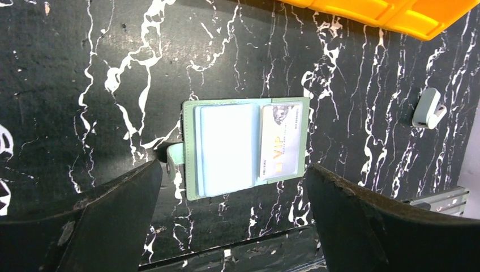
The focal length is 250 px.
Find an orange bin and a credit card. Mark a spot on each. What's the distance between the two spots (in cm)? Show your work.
Orange bin: pixel (419, 18), depth ≈ 30.4 cm
Credit card: pixel (281, 114), depth ≈ 28.4 cm
Offset across the image ≈ 21.7 cm
Depth offset = 30.4 - 28.4 = 2.0 cm
Total distance = sqrt(offset across the image^2 + depth offset^2) = sqrt(21.7^2 + 2.0^2) = 21.8 cm
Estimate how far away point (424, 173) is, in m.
0.501
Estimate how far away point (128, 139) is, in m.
0.219
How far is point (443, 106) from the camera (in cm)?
43.8
